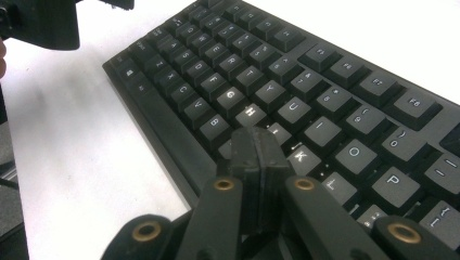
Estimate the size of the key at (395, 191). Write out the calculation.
True span ≈ 1.6 cm
Endpoints: (382, 205), (409, 177)
Apparent span = √((409 - 382)² + (205 - 177)²) = 39 px
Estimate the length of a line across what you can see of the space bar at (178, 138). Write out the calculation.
True span ≈ 1.6 cm
Endpoints: (166, 148), (189, 132)
Apparent span = √((189 - 166)² + (148 - 132)²) = 28 px
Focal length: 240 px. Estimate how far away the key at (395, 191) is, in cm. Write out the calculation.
Depth = focal length · true span / apparent span = 240 · 1.6 / 39 = 9.8 cm
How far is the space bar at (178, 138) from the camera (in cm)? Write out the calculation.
Depth = focal length · true span / apparent span = 240 · 1.6 / 28 = 13.7 cm
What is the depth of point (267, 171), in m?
0.073
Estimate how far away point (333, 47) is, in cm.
14.5
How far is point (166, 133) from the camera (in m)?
0.142
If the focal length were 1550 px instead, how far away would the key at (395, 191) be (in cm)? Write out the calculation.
Depth = focal length · true span / apparent span = 1550 · 1.6 / 39 = 63.6 cm
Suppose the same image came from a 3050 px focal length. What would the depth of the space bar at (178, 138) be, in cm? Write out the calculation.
Depth = focal length · true span / apparent span = 3050 · 1.6 / 28 = 174.3 cm
